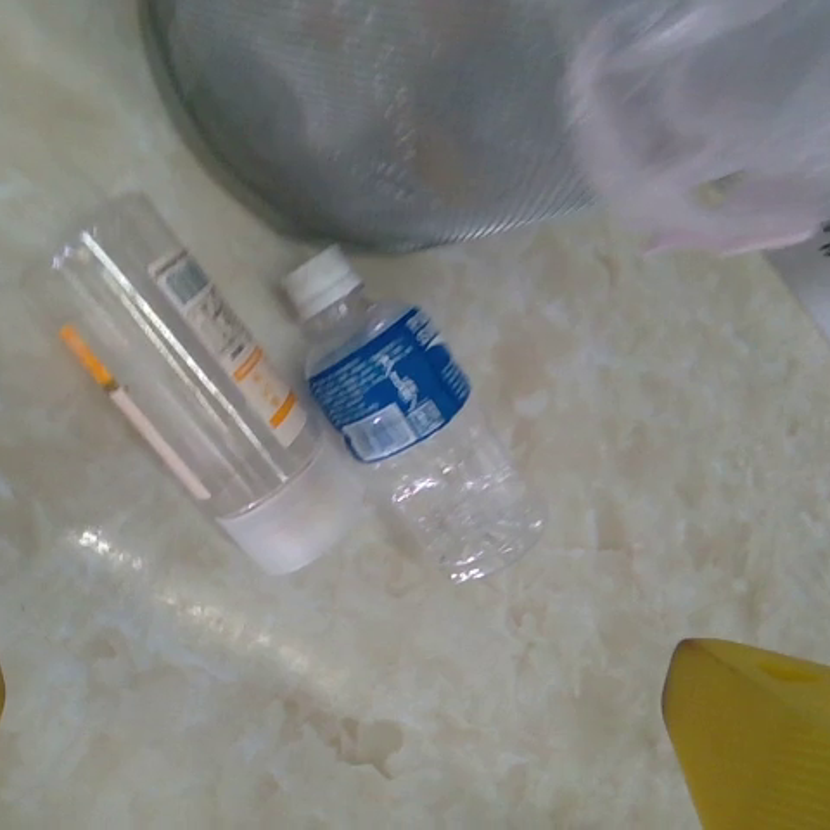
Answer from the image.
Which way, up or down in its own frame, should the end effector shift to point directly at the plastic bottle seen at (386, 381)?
Down.

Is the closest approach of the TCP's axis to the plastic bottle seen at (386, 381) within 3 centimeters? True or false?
False.

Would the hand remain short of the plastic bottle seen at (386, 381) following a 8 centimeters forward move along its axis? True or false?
True.

